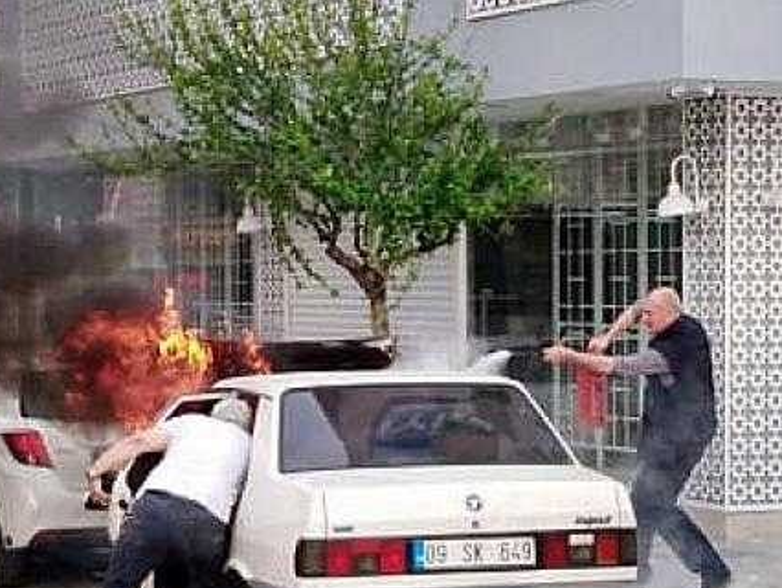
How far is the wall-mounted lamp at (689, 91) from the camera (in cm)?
1482.0
